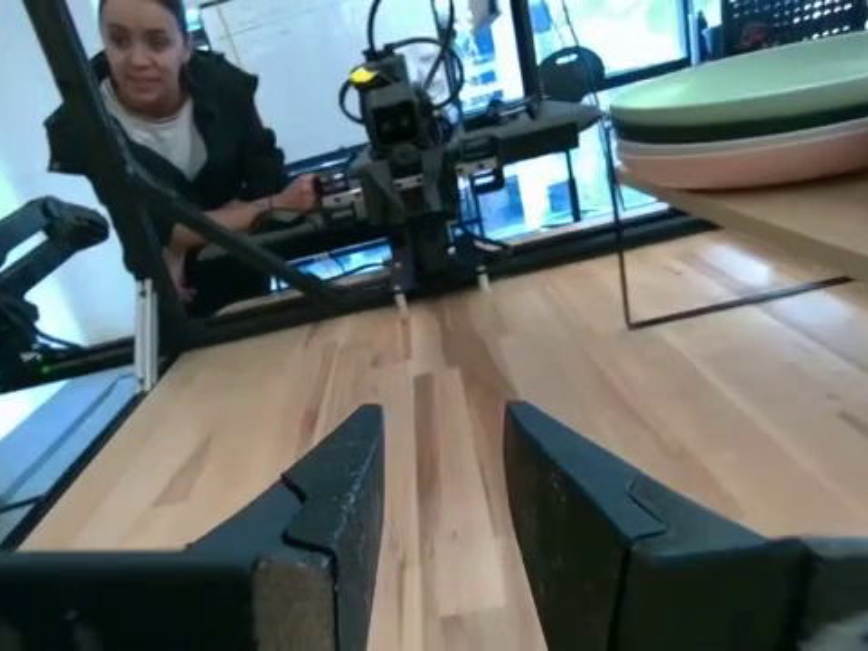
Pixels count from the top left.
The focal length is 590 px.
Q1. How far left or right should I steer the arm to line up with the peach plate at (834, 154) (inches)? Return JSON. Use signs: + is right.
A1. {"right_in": 8}

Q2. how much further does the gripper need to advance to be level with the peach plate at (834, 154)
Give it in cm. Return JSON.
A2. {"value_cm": 20}

